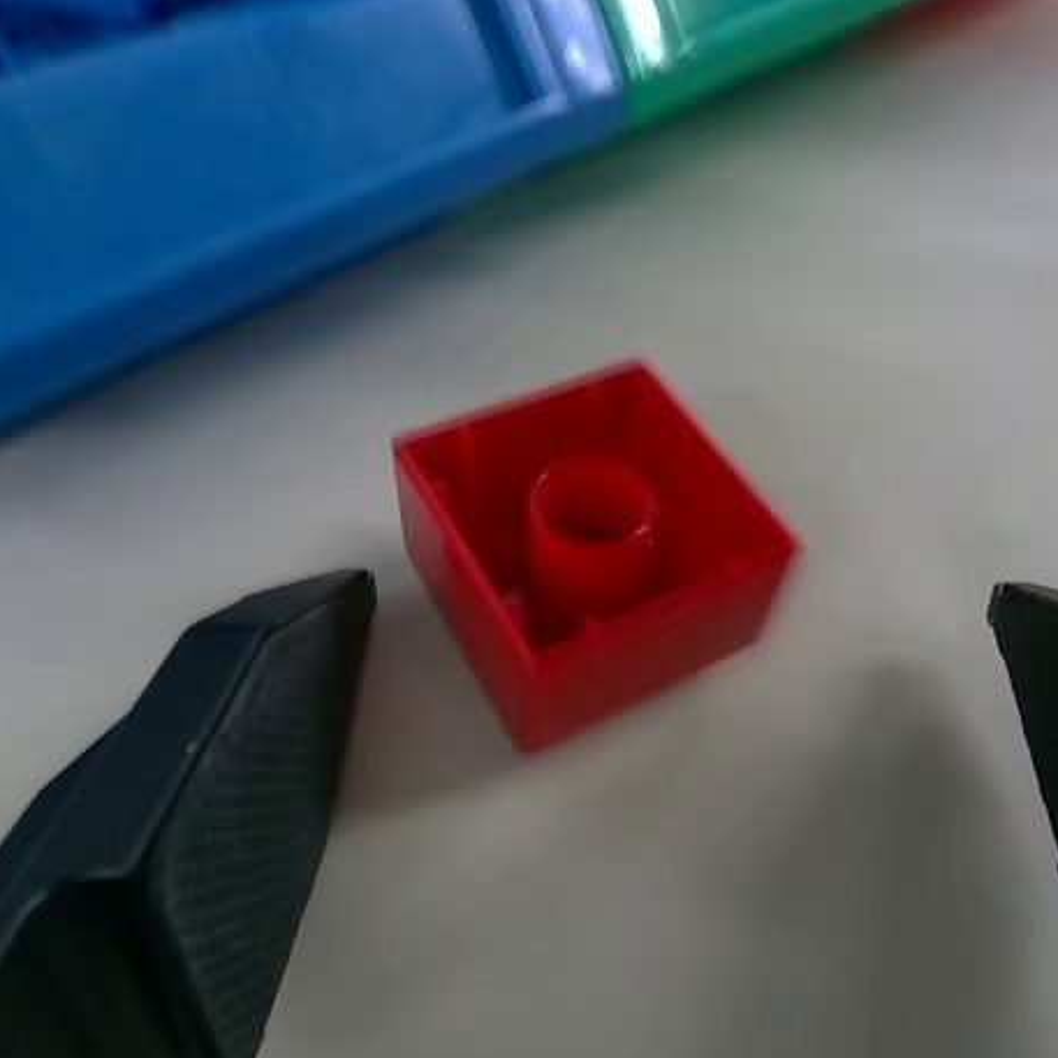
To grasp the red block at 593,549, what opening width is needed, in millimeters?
35 millimeters
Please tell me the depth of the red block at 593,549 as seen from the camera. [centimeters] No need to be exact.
9 centimeters
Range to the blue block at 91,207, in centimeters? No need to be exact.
9 centimeters
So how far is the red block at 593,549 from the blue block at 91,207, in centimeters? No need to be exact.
6 centimeters
